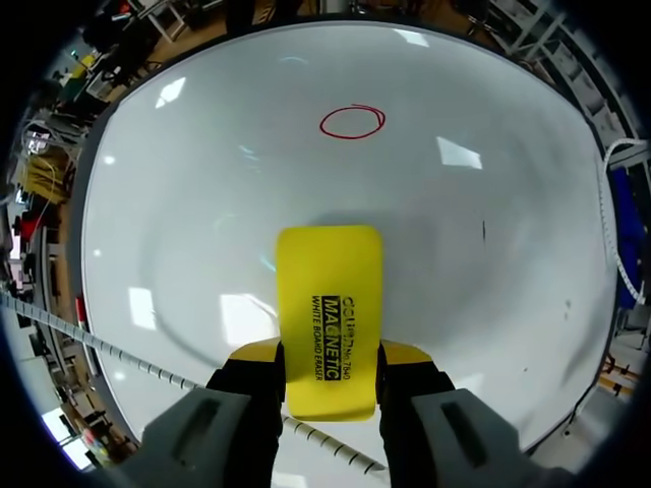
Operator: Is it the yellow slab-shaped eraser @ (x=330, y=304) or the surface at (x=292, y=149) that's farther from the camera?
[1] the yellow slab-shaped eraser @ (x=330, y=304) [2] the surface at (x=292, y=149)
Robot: 2
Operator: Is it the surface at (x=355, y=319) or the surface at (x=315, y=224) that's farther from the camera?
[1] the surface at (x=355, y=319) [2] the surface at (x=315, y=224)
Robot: 2
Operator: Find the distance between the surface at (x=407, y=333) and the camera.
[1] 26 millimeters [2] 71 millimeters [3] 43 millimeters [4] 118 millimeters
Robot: 4
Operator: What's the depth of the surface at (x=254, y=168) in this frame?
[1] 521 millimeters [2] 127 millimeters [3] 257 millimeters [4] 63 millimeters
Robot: 2
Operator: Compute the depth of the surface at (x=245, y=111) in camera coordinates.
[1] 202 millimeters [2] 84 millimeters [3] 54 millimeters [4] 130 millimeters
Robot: 4
